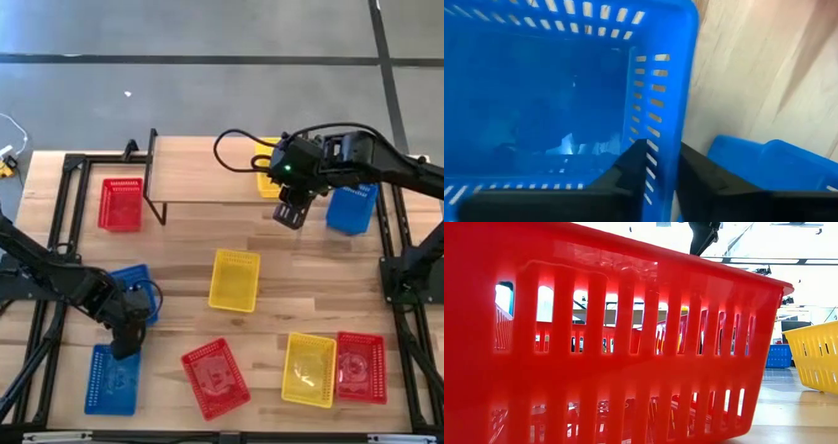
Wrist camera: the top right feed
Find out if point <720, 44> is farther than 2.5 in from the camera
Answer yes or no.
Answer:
Yes
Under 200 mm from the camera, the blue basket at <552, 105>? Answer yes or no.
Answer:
Yes
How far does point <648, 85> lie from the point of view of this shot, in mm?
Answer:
Estimated at 103 mm.
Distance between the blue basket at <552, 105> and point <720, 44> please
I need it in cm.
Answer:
I'd say 11.7 cm.
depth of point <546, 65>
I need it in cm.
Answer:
About 11.7 cm.
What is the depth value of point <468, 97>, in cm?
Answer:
It's about 11.4 cm away.
